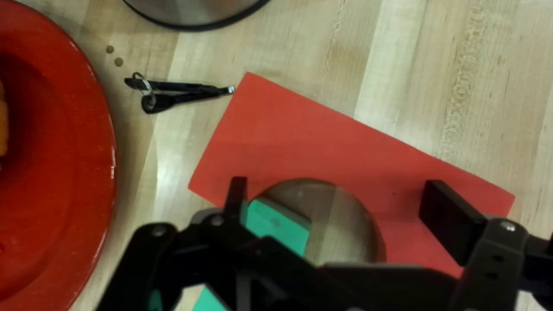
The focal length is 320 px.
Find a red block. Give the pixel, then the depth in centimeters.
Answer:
[311, 138], 17.4 centimeters

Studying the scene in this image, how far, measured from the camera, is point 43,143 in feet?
0.781

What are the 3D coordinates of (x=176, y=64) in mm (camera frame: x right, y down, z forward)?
(-73, -66, 230)

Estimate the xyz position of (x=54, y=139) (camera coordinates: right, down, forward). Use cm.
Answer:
(-16.6, -1.2, 23.7)

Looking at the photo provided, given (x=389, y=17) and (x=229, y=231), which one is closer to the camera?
(x=229, y=231)

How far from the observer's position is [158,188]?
224 millimetres

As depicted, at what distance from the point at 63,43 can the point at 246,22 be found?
126 millimetres

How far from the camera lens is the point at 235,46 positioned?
0.731 ft

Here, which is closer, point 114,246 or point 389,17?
point 389,17

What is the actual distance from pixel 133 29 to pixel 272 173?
0.161 m

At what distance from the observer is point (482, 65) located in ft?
0.637

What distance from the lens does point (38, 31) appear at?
223 millimetres

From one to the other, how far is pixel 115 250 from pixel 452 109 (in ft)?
0.805

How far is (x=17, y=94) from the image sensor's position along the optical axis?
0.790ft

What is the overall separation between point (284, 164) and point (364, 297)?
0.101 meters

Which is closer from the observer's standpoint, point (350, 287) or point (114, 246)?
point (350, 287)

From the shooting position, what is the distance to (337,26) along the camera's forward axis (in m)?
0.211

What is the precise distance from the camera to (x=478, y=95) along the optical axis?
0.193 metres
